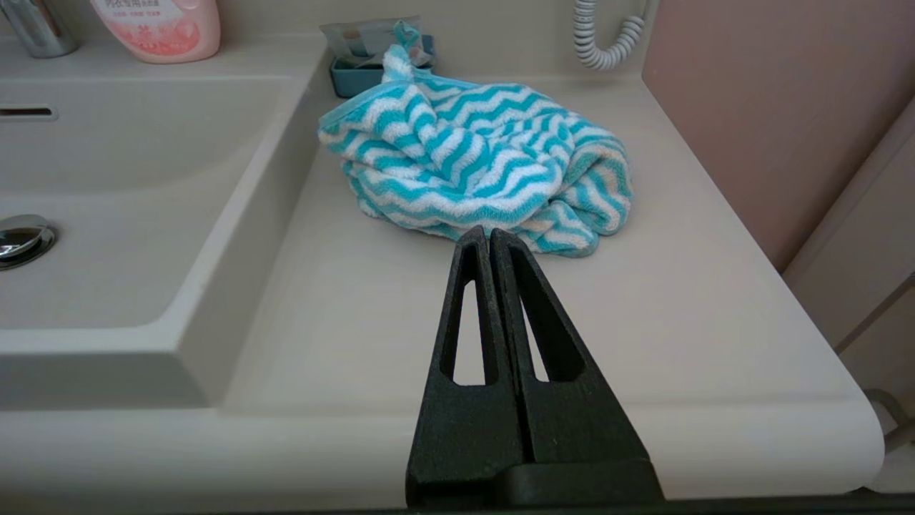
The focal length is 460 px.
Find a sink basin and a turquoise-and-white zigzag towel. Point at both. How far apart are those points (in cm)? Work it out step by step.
Sink basin: at (107, 142), depth ≈ 46.7 cm
Turquoise-and-white zigzag towel: at (471, 158), depth ≈ 30.8 cm
Offset in the image plane ≈ 37.5 cm
Depth offset = 46.7 − 30.8 = 15.9 cm
Distance = √(offset in the image plane² + depth offset²) = √(37.5² + 15.9²) = 40.7 cm
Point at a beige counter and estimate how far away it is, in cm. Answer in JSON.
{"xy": [643, 300], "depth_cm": 31.9}
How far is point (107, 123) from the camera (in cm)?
45.8
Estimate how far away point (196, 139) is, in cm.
46.2
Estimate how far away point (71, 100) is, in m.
0.450
